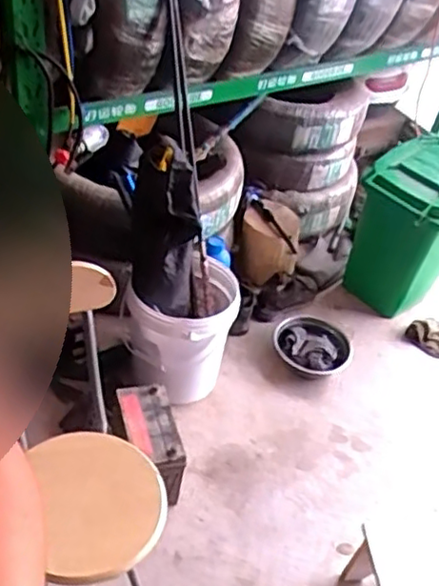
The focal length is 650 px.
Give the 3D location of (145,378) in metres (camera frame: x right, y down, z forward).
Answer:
(-0.199, 0.229, 1.713)

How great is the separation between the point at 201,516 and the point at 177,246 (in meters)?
0.655

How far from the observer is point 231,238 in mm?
2230

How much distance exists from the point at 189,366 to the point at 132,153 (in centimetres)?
63.1

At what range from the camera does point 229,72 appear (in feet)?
6.115

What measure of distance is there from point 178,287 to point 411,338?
2.956ft

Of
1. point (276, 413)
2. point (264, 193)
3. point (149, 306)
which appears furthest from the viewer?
point (264, 193)

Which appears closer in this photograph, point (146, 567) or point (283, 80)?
point (146, 567)

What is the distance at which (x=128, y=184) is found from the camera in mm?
1692

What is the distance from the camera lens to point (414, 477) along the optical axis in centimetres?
174.6

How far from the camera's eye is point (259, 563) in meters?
1.483

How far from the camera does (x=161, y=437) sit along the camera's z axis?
146.6cm

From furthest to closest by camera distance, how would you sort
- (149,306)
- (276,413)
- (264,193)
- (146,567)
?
(264,193) → (276,413) → (149,306) → (146,567)

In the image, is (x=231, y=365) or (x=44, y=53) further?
(x=231, y=365)

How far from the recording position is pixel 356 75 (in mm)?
2084

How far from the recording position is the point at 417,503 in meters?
1.674

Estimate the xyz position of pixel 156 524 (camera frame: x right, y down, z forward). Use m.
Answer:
(-0.106, 0.392, 1.073)

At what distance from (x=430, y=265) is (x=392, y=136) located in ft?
2.681

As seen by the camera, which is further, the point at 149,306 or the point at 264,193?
the point at 264,193

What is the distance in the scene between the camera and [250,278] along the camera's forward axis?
223.6 cm

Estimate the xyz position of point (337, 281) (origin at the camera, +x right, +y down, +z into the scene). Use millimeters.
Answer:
(412, -38, 2302)

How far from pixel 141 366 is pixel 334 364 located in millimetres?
583

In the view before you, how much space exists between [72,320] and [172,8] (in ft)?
2.678
